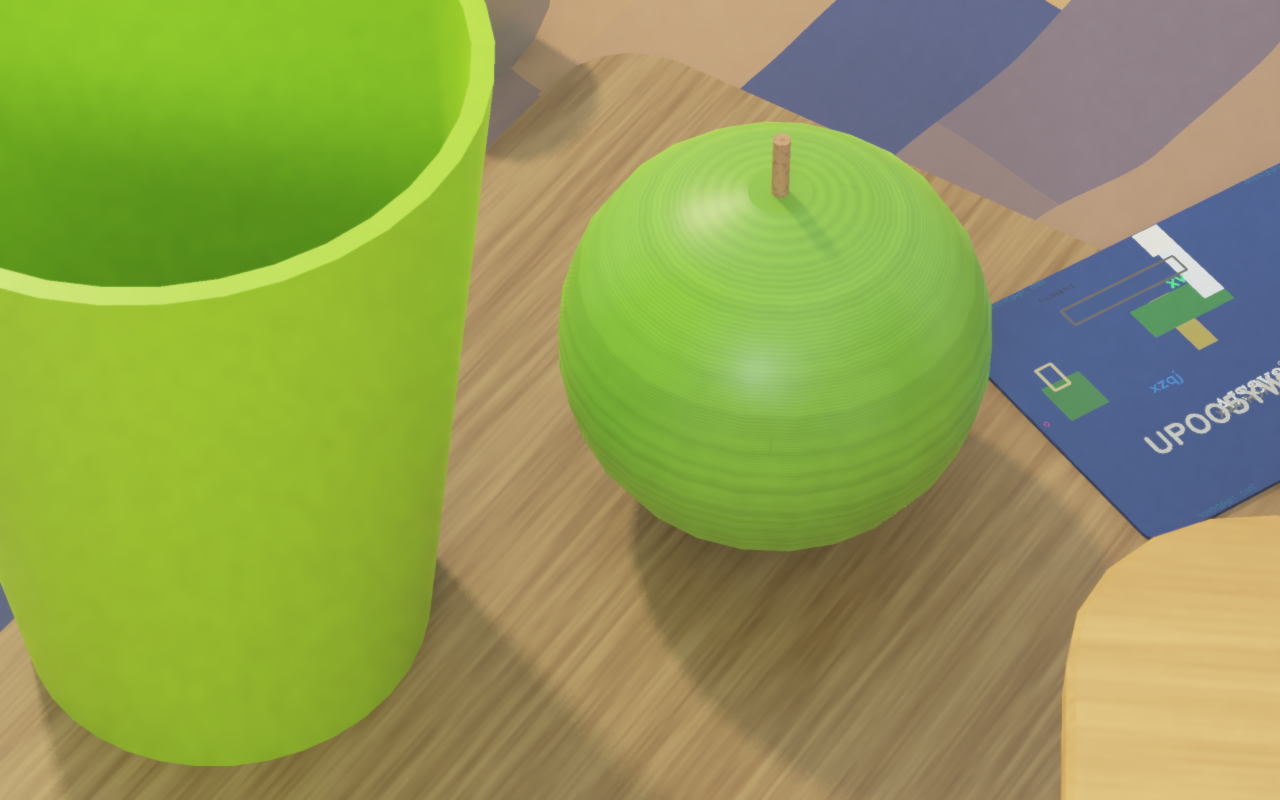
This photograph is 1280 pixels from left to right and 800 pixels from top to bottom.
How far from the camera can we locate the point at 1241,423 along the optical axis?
57.1cm

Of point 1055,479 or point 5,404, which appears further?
point 1055,479

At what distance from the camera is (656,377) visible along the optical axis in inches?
20.43

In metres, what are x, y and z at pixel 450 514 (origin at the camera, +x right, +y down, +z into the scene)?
(-0.029, 0.017, 0.560)

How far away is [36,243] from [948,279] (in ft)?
0.425

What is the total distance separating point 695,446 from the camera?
0.520m

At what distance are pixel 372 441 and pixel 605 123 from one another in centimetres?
15.0

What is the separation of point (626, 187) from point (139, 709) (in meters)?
0.102

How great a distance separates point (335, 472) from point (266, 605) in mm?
27

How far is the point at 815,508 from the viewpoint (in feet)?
1.724

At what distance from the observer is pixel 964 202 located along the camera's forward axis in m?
0.606

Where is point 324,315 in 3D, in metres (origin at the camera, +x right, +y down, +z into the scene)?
(-0.039, -0.010, 0.453)

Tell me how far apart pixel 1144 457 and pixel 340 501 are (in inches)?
5.59

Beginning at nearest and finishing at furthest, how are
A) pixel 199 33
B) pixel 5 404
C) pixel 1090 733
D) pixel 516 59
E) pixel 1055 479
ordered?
1. pixel 1090 733
2. pixel 5 404
3. pixel 199 33
4. pixel 1055 479
5. pixel 516 59

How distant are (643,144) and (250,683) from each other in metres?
0.143

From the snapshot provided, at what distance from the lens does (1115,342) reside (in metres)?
0.583

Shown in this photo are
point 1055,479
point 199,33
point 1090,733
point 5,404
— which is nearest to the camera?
point 1090,733

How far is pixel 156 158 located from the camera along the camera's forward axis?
1.727 ft

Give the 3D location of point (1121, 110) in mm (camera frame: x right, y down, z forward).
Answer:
(81, -49, 622)

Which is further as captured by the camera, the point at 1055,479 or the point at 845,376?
the point at 1055,479

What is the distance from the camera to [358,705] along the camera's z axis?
53.0 centimetres

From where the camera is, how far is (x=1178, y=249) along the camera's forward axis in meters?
0.597
